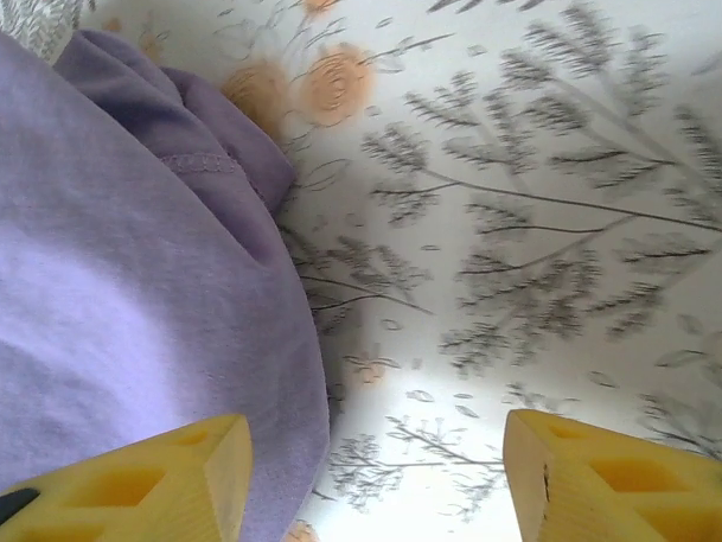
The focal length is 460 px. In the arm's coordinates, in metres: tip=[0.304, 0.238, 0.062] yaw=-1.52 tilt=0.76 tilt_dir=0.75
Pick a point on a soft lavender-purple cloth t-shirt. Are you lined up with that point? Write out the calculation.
Soft lavender-purple cloth t-shirt: at (148, 307)
Where the gripper would land, going straight down: (463, 394)
Error right in the picture ~ -0.057 m
Error up in the picture ~ 0.026 m
Picture right, in the arm's axes = (cos(yaw), sin(yaw)) = (cos(-1.52), sin(-1.52)) = (0.051, -0.999)
Picture up, in the arm's axes = (-sin(yaw), cos(yaw)) = (0.999, 0.051)
Move = error right * picture right + error up * picture up = -0.057 * (0.051, -0.999) + 0.026 * (0.999, 0.051) = (0.023, 0.058) m
Target = tip + move = (0.304, 0.238) + (0.023, 0.058) = (0.327, 0.296) m
Length of the move = sqrt(0.023**2 + 0.058**2) = 0.062 m
Lined up (within 0.02 m)? 0.062 >= 0.02, so no
